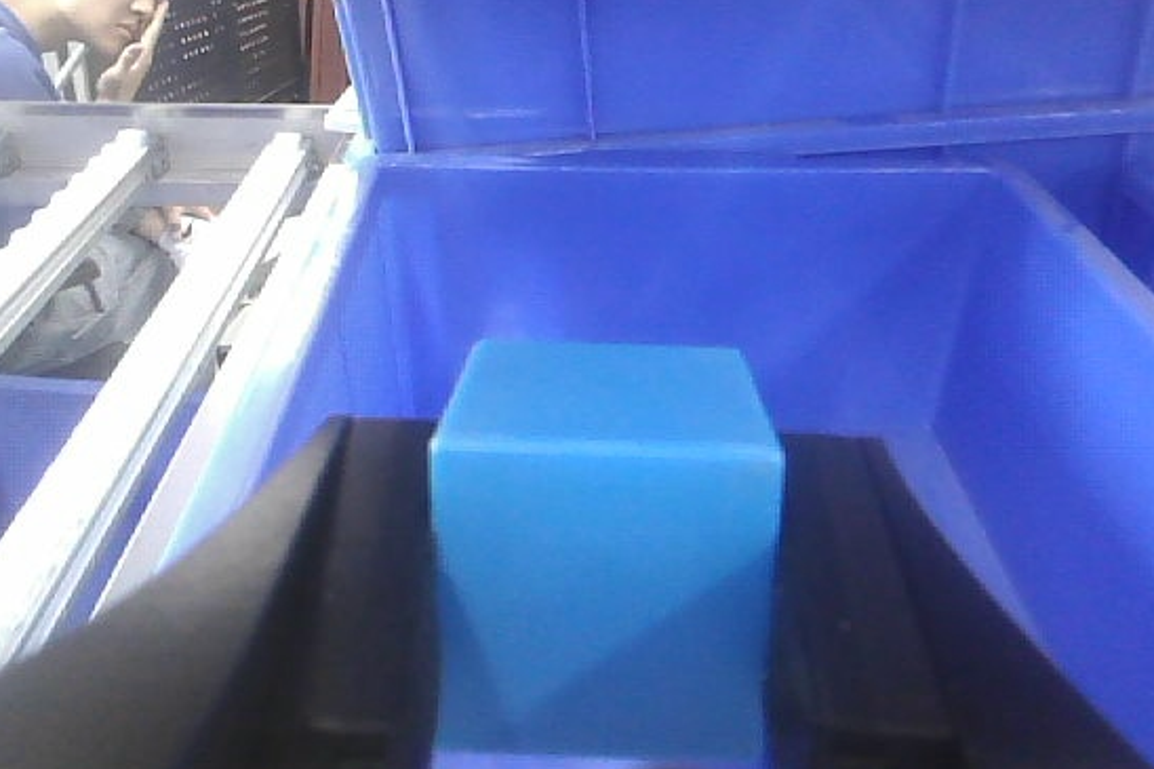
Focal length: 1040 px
The real width of the blue block seen at <605, 477> is roughly 33 mm.
As far as I can tell, the big blue bin seen at <908, 302> is 592 mm from the camera.
Along the camera's viewing axis, the blue block seen at <605, 477> is 102 mm out.
